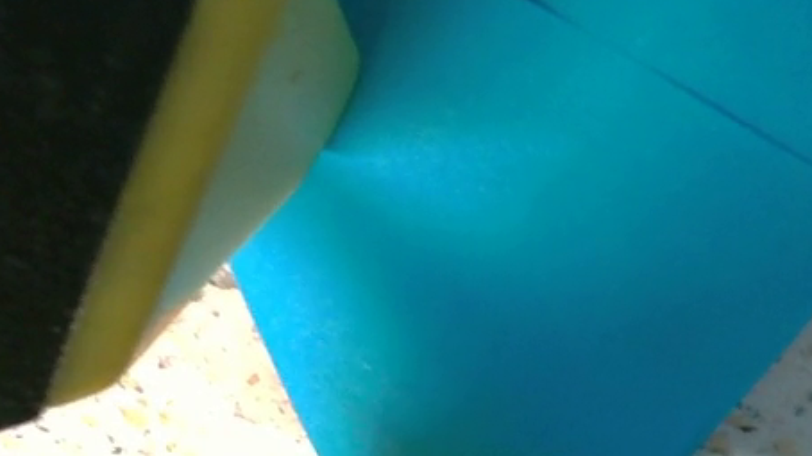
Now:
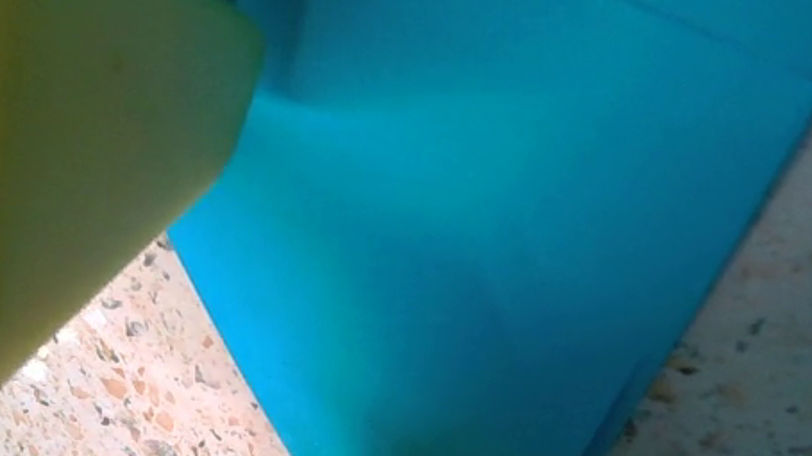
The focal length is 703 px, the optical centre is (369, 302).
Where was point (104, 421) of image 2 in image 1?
[116, 450]
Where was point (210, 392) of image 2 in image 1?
[248, 427]
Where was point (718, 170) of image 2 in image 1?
[801, 263]
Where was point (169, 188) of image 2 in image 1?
moved
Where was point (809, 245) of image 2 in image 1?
out of view
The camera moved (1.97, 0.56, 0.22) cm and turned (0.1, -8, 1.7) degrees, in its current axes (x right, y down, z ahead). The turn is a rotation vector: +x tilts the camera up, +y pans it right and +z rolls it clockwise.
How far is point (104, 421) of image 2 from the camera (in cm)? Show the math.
Same point in image 1: (116, 450)
Lens distortion: small
Corrected for the turn = (116, 450) rotated by (-0.1, 8, -1.7) degrees = (226, 451)
Disparity in x = 226 - 104 = 122 px
Pixels from centre = 226 - 369 = -143 px
Depth = (focal length * move right - pixels from centre * move ahead) / disparity = (703 * 1.97 - (-143) * 0.22) / 122 = (1384.91 - (-31.46)) / 122 = 1416.37 / 122 = 11.6 cm
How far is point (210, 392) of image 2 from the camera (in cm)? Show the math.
Same point in image 1: (248, 427)
Lens distortion: small
Corrected for the turn = (248, 427) rotated by (-0.1, 8, -1.7) degrees = (351, 429)
Disparity in x = 351 - 210 = 141 px
Pixels from centre = 351 - 369 = -18 px
Depth = (focal length * move right - pixels from centre * move ahead) / disparity = (703 * 1.97 - (-18) * 0.22) / 141 = (1384.91 - (-3.96)) / 141 = 1388.87 / 141 = 9.9 cm
